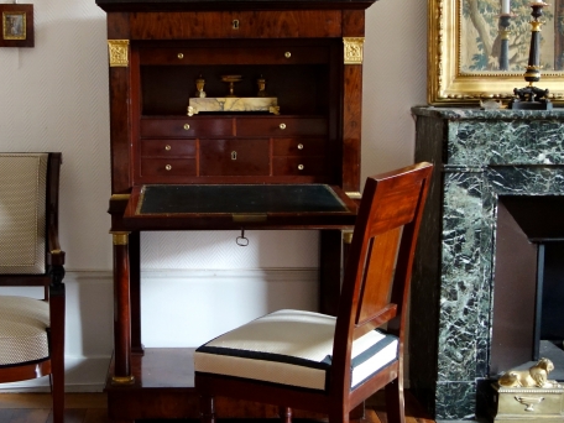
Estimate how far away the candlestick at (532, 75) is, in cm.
280.3
